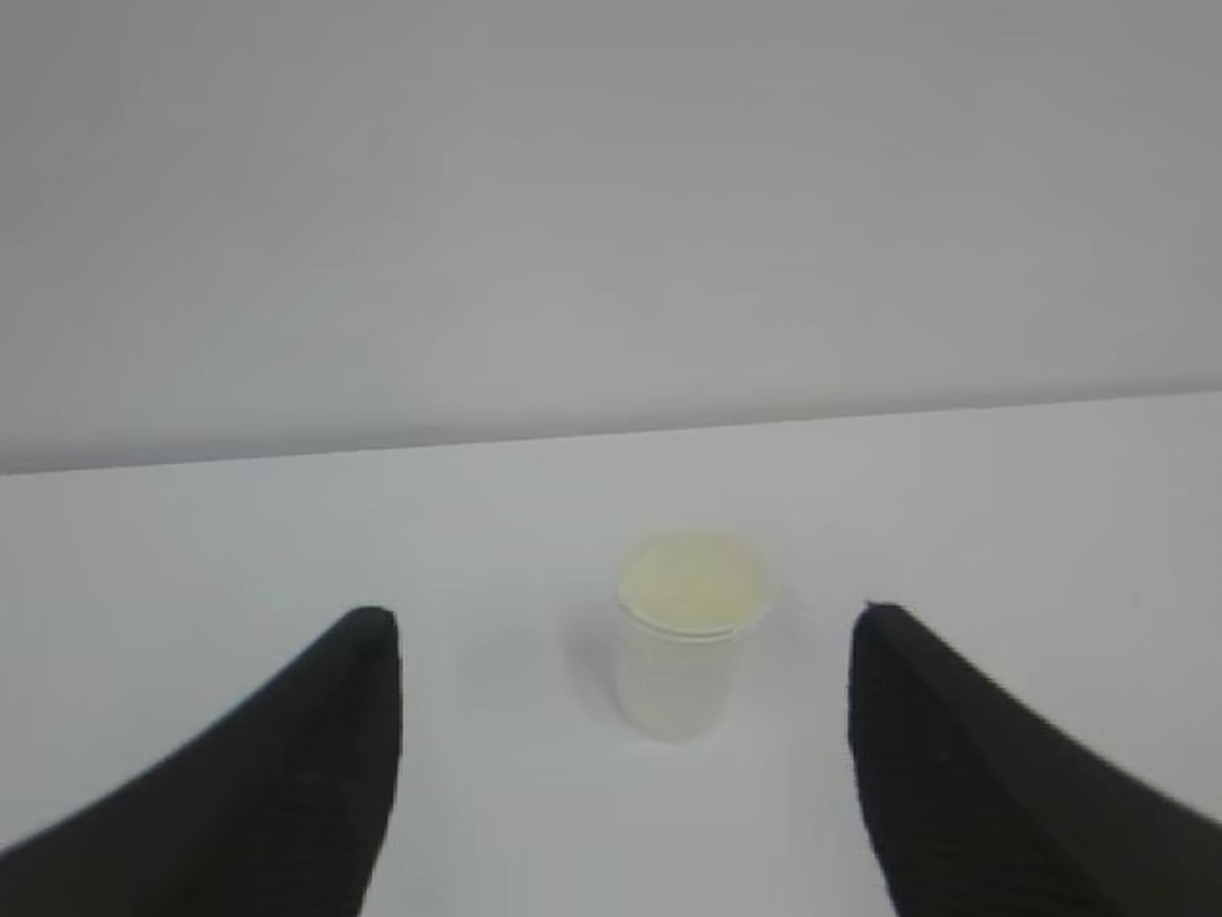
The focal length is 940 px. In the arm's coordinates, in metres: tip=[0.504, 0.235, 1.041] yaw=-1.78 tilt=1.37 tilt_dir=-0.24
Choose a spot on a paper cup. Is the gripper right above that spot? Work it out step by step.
Paper cup: at (688, 633)
Spot straight below the gripper: below the image
Offset right in the image: about 0.053 m
Offset up in the image: about 0.202 m
Image right, in the arm's axes = (cos(yaw), sin(yaw)) = (cos(-1.78), sin(-1.78)) = (-0.208, -0.978)
Image up, in the arm's axes = (-sin(yaw), cos(yaw)) = (0.978, -0.208)
Move = offset right * image right + offset up * image up = 0.053 * (-0.208, -0.978) + 0.202 * (0.978, -0.208) = (0.187, -0.094) m
Target = tip + move = (0.504, 0.235) + (0.187, -0.094) = (0.691, 0.141) m
Length of the move = sqrt(0.187^2 + (-0.094)^2) = 0.209 m
Lined up (within 0.02 m)? 0.209 >= 0.02, so no
